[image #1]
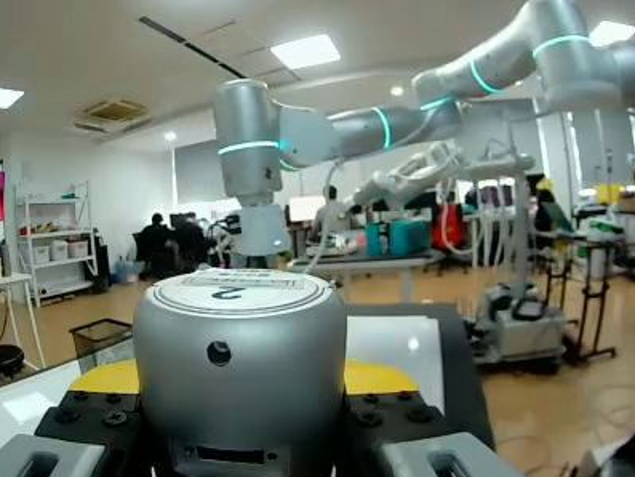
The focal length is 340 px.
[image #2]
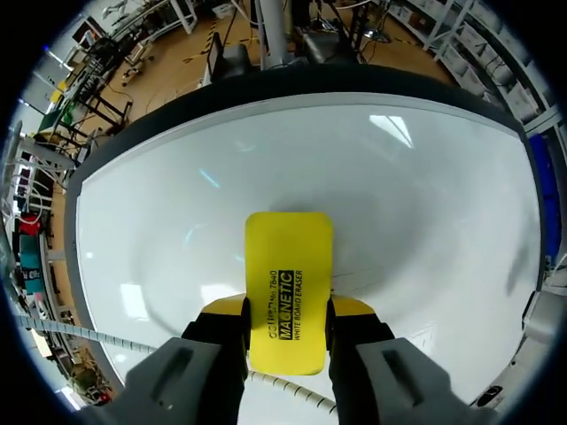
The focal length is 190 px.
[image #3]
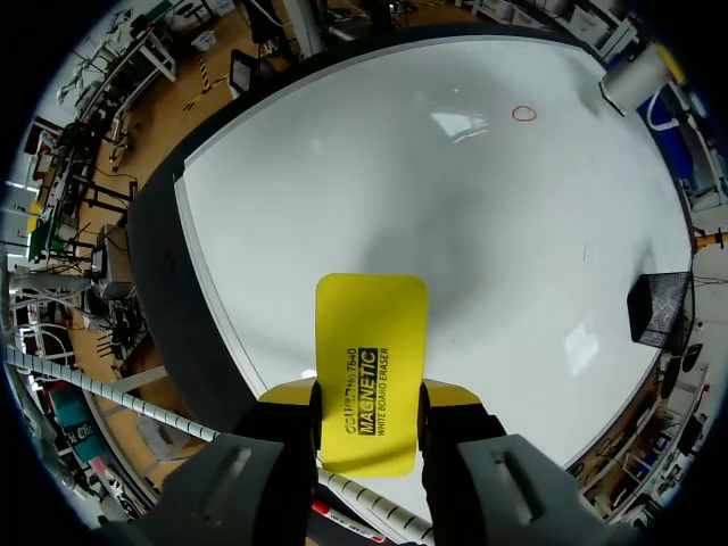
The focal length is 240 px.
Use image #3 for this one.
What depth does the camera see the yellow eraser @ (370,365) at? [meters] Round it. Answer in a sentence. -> The yellow eraser @ (370,365) is at a depth of 0.1 metres.
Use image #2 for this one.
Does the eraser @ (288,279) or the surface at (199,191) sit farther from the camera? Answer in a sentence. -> Of the eraser @ (288,279) and the surface at (199,191), the more distant from the viewpoint is the surface at (199,191).
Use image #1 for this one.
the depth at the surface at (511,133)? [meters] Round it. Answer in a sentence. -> The distance between the lens and the surface at (511,133) is 1.9 metres.
